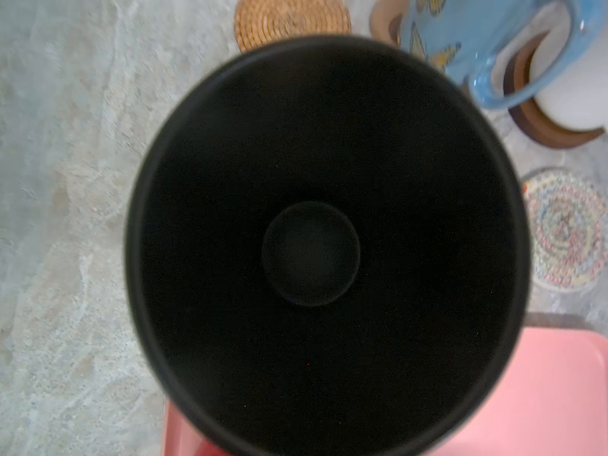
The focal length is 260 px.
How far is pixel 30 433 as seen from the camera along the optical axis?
19.2 centimetres

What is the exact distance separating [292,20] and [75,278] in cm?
28.1

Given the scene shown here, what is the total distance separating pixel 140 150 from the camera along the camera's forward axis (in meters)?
0.23

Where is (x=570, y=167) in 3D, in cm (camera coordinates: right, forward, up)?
(26.3, 24.8, 5.5)

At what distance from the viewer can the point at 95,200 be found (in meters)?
0.22

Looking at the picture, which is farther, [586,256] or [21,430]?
[586,256]

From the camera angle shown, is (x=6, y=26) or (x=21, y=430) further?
(x=6, y=26)

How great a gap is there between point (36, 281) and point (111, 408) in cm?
11.2

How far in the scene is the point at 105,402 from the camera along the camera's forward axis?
7.77 inches

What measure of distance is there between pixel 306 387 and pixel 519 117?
0.30 metres

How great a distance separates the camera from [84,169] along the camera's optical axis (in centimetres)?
22.3

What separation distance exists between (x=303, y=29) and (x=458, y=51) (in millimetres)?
136

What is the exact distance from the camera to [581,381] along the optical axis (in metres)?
0.21

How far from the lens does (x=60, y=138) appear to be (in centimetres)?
22.6

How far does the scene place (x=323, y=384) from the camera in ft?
0.27

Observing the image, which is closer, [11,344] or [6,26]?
[11,344]

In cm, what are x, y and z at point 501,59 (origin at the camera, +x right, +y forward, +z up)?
(19.8, 25.9, 15.7)
